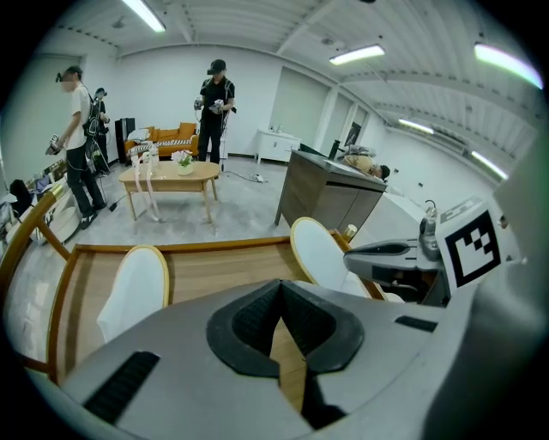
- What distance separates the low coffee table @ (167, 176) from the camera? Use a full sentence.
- In this image, the depth of the low coffee table @ (167, 176) is roughly 80.8 centimetres.
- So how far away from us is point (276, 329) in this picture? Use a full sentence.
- Relative to the camera, point (276, 329) sits at a depth of 15.3 centimetres.
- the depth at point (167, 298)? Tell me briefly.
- Judging by eye, point (167, 298) is 13.6 centimetres from the camera.
